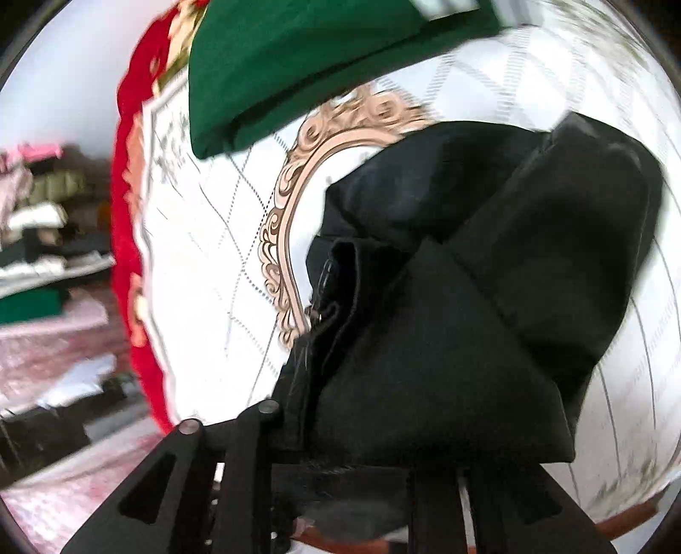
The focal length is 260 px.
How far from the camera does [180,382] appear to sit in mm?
504

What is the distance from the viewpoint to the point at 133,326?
1.930ft

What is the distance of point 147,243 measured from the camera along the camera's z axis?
0.505 m

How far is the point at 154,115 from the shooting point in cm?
45.1

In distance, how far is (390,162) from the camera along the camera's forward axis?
167 millimetres
